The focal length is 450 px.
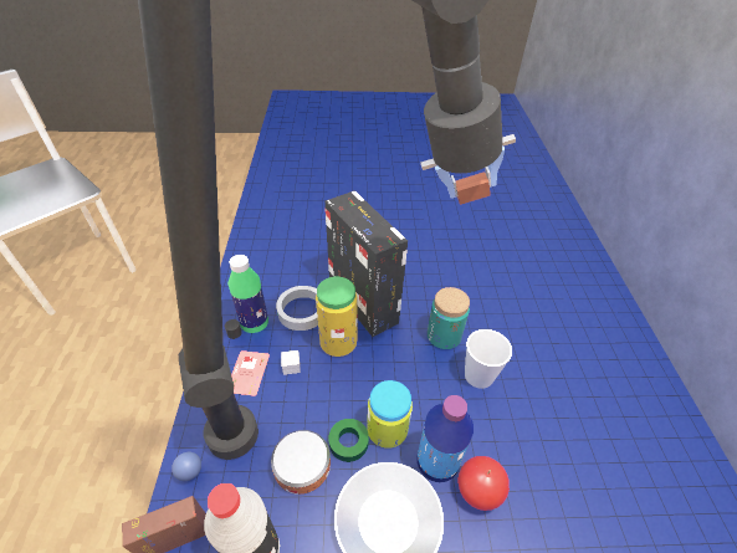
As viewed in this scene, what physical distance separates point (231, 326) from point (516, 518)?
0.563 metres

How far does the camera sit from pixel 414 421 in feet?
2.389

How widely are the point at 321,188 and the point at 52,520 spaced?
136.7cm

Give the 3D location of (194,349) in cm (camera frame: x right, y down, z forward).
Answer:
(-19.8, 8.4, 51.1)

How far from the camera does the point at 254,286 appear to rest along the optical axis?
2.546 ft

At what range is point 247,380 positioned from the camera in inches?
30.55

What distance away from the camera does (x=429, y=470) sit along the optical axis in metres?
0.644

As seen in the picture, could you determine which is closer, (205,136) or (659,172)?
(205,136)

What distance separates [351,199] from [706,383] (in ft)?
2.219

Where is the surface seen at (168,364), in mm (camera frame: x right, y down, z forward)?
(-824, 365, 1855)

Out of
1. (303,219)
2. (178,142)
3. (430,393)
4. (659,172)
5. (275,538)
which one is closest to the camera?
(178,142)

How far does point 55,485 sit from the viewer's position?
4.970ft

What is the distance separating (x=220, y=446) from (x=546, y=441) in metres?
0.504

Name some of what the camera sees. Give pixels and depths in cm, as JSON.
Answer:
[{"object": "box", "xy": [367, 259], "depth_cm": 73.0}, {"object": "cube", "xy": [290, 362], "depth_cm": 77.1}]

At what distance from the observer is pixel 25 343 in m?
1.916

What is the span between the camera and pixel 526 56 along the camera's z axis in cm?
152.5

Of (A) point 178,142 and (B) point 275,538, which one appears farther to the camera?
(B) point 275,538

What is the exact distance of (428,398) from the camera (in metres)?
0.759
